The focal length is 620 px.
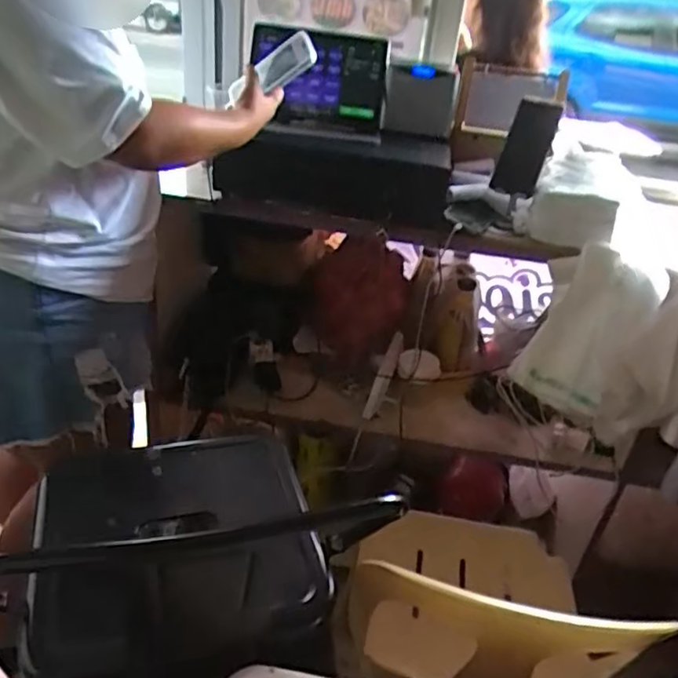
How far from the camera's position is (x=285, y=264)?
1.483m

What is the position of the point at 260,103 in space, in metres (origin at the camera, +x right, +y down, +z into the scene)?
(-0.130, -0.387, 1.016)

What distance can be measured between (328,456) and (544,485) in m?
0.599

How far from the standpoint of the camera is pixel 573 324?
1.056 metres

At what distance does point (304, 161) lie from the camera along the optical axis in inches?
42.08

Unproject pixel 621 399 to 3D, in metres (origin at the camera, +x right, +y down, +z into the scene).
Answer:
(0.468, 0.100, 1.025)

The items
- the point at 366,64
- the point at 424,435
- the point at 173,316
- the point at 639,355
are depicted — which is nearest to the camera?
the point at 639,355

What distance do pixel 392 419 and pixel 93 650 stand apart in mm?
847

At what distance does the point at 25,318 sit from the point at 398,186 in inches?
24.00

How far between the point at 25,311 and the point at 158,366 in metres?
0.346

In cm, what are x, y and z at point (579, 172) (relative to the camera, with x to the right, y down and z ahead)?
(42.3, -29.3, 108.6)

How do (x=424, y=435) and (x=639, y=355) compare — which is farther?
(x=424, y=435)

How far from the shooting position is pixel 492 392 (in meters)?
1.365

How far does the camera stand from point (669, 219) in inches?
47.84

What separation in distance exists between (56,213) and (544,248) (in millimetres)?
766

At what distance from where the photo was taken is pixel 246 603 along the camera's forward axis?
0.577 m

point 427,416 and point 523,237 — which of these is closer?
point 523,237

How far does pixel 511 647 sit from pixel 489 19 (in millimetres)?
1488

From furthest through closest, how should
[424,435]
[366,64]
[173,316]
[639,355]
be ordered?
[173,316] → [424,435] → [366,64] → [639,355]

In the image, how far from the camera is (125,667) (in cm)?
56.5

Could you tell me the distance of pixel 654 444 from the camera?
1.195 meters

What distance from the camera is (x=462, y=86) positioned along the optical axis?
1199 millimetres

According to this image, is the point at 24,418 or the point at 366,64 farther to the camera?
the point at 366,64
